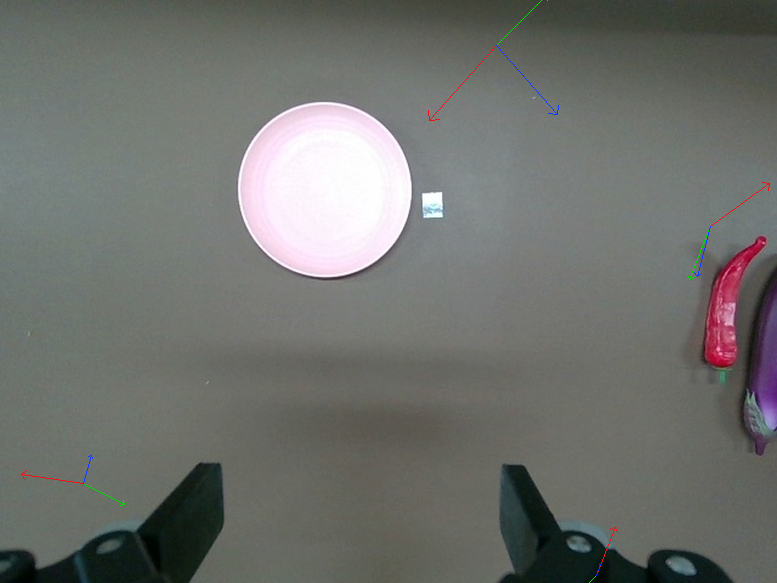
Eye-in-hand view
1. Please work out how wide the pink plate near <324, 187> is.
197 mm
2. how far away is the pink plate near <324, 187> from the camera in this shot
555 mm
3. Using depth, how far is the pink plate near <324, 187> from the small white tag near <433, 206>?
131 mm
